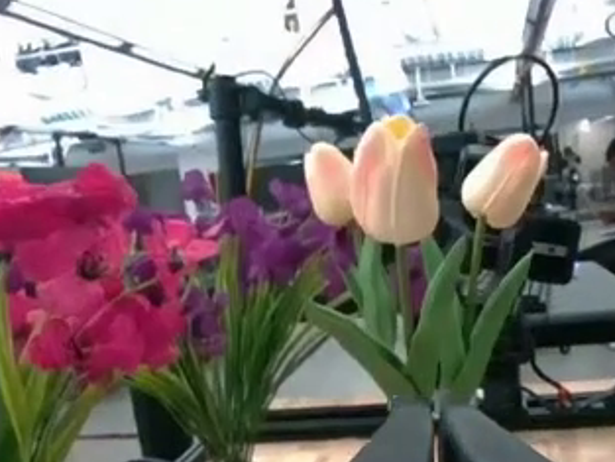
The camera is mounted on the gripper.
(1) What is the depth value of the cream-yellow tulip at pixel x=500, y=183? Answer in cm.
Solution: The camera is 30.2 centimeters from the cream-yellow tulip at pixel x=500, y=183.
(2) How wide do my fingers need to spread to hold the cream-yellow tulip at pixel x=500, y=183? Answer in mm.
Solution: 29 millimeters, roughly.
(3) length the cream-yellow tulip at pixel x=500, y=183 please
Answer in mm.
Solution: About 44 millimeters.
